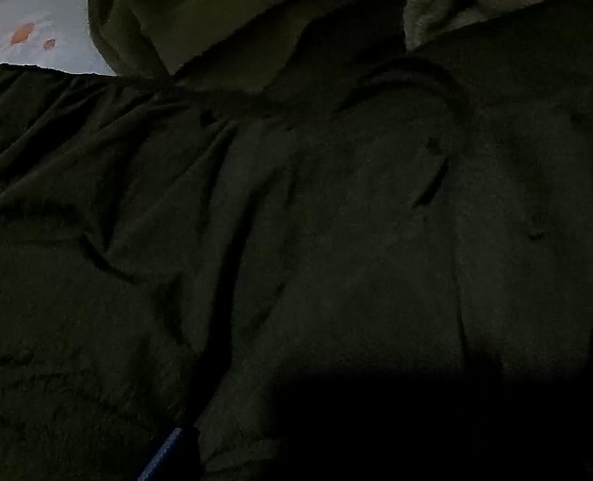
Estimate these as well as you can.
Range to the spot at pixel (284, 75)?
9.2 inches
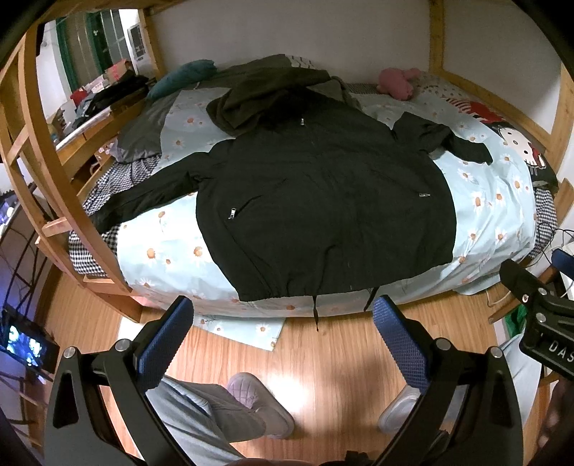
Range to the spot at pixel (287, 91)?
24.9 inches
